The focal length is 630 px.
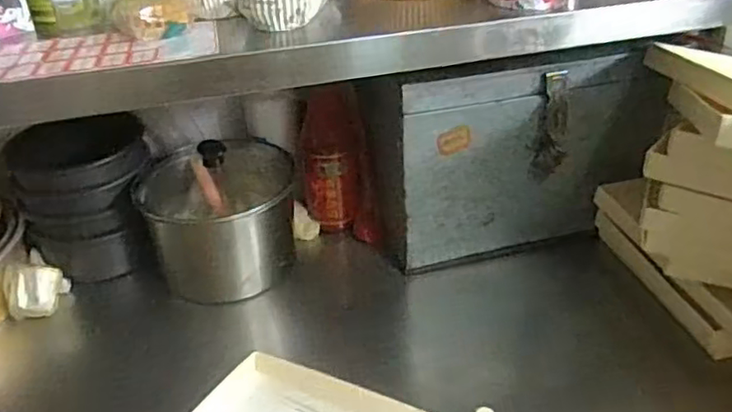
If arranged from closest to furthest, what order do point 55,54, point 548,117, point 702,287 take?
point 55,54, point 702,287, point 548,117

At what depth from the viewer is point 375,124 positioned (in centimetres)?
79.6

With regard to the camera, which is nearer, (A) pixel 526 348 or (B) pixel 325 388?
(B) pixel 325 388

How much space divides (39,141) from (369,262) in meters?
0.44

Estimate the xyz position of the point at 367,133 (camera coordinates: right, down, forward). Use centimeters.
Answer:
(0.2, -9.5, 80.4)

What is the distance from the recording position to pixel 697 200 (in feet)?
1.86

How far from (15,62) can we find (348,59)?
34.2 cm

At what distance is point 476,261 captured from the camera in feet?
2.58

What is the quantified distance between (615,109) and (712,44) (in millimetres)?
337

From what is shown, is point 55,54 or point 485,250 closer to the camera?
point 55,54

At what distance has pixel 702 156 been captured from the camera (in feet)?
1.79

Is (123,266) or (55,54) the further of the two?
(123,266)

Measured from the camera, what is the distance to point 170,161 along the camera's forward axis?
79.0 centimetres

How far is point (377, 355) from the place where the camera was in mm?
858

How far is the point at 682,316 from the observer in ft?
2.27

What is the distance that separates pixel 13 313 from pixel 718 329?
2.420ft

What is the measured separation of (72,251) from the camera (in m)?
0.79

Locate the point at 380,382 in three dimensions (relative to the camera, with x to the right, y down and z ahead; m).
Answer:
(0.019, 0.233, 0.859)

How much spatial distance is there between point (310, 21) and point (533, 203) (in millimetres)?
345

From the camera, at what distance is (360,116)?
79.8 centimetres

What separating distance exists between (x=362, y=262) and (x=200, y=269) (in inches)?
8.51

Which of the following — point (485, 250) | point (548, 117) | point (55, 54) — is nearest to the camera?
point (55, 54)

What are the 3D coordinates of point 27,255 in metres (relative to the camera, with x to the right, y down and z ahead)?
(-0.412, 0.058, 0.764)
